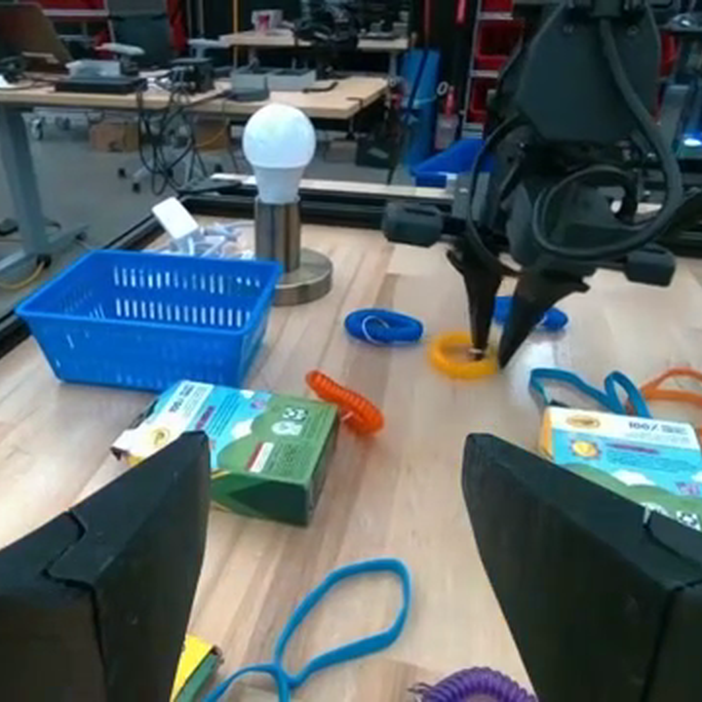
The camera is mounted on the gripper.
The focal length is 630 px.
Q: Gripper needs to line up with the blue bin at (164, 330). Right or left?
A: Left.
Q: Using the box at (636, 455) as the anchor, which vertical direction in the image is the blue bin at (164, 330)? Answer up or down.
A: Up.
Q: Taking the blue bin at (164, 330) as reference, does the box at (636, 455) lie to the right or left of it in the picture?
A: Right.
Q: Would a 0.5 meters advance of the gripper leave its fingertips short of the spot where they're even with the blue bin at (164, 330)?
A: No.
